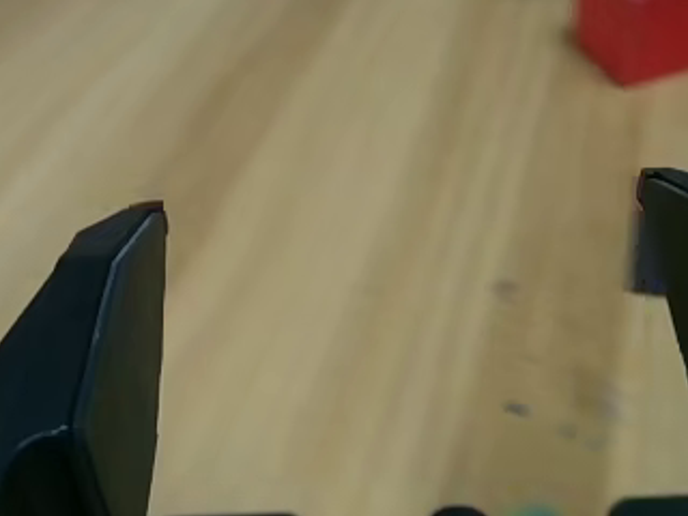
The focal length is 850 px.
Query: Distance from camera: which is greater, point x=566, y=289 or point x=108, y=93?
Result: point x=108, y=93
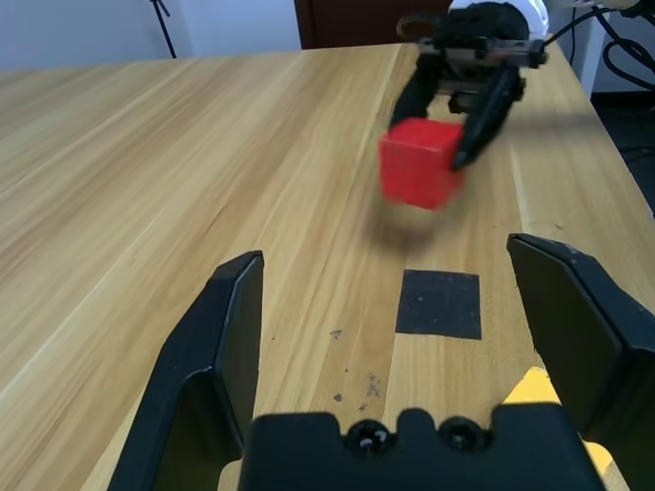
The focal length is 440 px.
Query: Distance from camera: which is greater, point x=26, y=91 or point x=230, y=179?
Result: point x=26, y=91
